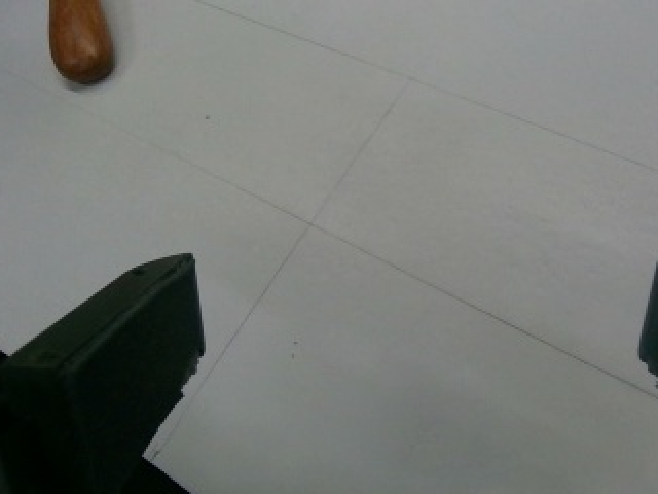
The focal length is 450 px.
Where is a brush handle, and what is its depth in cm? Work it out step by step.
Location: (79, 38)
Endpoints: (50, 42), (112, 42)
Span in pixels = 112 - 50 = 62 px
Physical span: about 3.1 cm
Depth = focal length * physical span / span in pixels = 450 * 3.1 / 62 = 22.5 cm
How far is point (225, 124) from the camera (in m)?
0.22
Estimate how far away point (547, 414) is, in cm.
15.9
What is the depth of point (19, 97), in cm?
24.0
